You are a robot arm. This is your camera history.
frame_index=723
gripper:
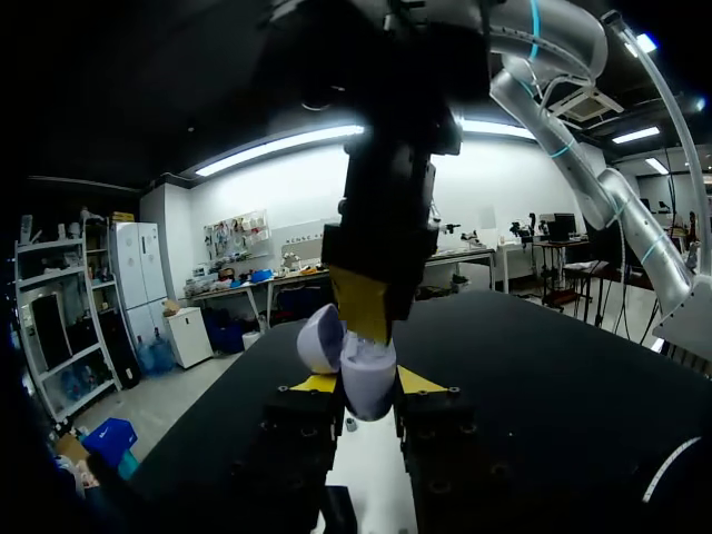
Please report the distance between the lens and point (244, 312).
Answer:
Depth: 2.91 m.
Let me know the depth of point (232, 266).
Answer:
Close to 3.03 m.
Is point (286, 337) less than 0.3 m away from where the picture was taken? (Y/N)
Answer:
N
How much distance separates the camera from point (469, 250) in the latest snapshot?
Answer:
2.31 m or so.
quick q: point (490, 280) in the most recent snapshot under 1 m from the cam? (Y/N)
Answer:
N
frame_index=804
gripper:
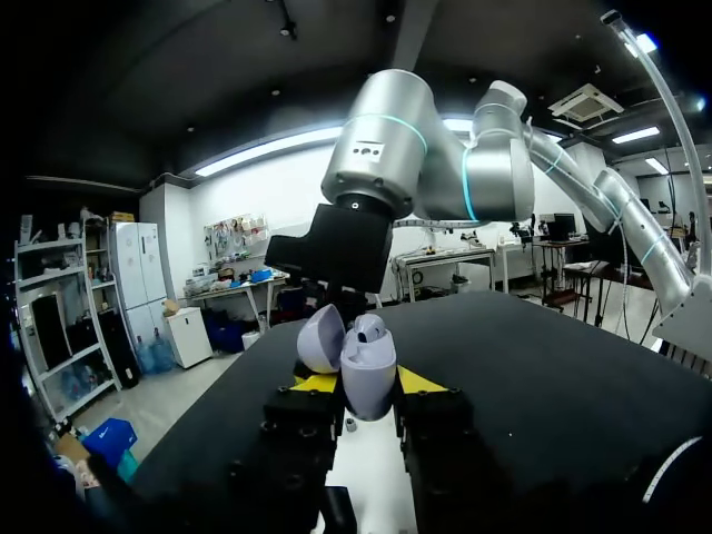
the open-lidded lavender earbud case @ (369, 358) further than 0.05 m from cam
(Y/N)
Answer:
Y
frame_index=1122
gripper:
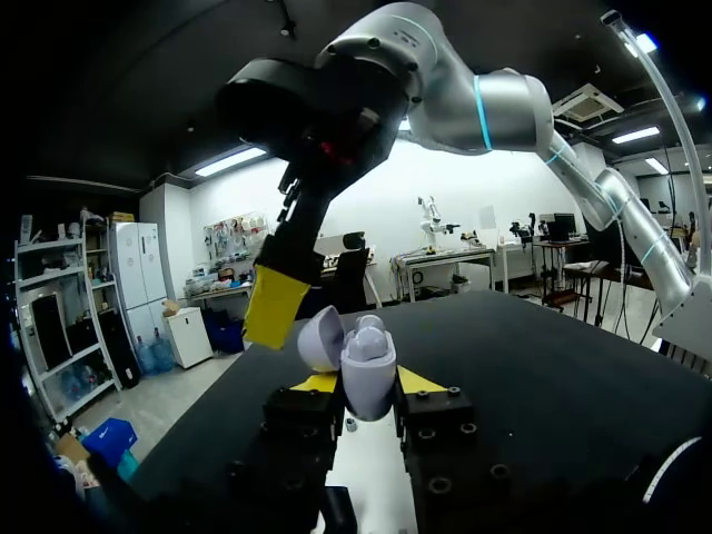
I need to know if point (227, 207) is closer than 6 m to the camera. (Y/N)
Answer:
Y
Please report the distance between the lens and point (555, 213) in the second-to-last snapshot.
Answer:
The camera is 3.02 m from point (555, 213) in the second-to-last snapshot.
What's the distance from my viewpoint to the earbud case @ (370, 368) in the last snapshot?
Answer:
About 0.09 m from the camera.
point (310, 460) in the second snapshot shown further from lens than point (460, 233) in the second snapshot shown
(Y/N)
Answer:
N
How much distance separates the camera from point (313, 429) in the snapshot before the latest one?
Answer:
Around 0.07 m.
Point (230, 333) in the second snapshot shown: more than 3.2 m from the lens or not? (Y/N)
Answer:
N
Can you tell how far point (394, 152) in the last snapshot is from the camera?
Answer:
Roughly 2.97 m from the viewpoint.
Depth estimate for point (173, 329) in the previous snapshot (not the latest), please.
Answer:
I'd estimate 1.77 m.
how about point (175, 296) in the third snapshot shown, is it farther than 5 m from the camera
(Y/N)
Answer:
N
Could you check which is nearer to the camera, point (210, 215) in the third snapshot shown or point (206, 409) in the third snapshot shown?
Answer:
Point (206, 409) in the third snapshot shown sits closer.
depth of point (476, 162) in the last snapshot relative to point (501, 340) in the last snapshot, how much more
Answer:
Roughly 2.60 m.
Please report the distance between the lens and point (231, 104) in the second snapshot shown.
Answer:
It's about 1.96 m away.
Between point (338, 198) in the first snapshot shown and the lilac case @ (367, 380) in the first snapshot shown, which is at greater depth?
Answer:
Point (338, 198) in the first snapshot shown is farther.
